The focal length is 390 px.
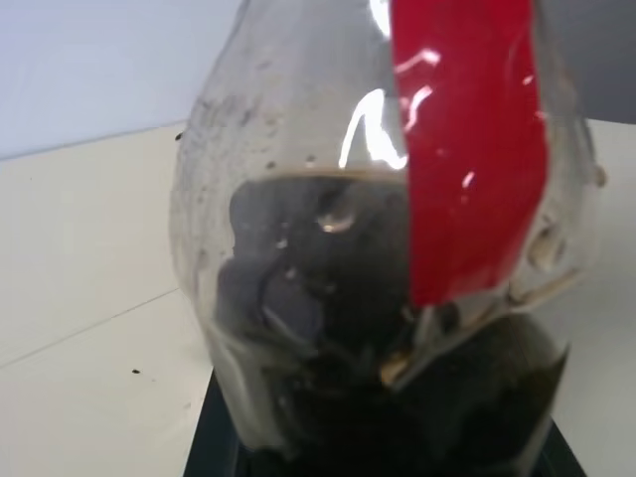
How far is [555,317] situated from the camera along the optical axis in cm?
14.6

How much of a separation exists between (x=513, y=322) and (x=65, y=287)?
0.24 meters

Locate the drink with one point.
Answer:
(328, 329)

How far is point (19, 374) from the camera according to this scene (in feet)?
0.59

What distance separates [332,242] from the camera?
13.6cm

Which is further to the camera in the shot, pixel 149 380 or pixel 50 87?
pixel 50 87

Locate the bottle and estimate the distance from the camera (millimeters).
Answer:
(397, 249), 144 millimeters

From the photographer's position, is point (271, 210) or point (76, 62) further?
point (76, 62)

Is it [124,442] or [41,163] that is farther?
[41,163]

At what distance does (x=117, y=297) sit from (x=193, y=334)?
2.37 inches

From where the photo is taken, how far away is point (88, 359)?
0.19 metres

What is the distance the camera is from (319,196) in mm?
157

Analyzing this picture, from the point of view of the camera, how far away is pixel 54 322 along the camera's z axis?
0.686 feet

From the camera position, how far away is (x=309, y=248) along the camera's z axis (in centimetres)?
13.1

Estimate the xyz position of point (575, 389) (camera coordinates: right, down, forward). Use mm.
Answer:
(111, 64, 167)

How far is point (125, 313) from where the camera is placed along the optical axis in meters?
0.22

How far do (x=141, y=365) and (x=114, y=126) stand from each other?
1.463ft

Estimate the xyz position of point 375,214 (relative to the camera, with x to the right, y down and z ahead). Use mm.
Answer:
(23, -11, 157)

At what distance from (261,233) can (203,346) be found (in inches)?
3.33
